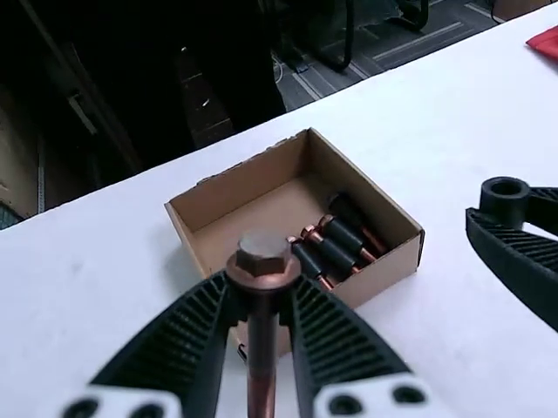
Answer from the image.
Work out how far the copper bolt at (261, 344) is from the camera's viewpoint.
12.9 centimeters.
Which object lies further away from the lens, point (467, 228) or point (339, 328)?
Point (467, 228).
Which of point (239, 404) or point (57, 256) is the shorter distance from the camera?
Point (239, 404).
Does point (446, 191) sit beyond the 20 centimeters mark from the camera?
Yes.
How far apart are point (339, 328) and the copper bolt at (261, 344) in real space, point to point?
4.1 centimeters.
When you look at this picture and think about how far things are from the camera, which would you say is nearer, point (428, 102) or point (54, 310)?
Point (54, 310).
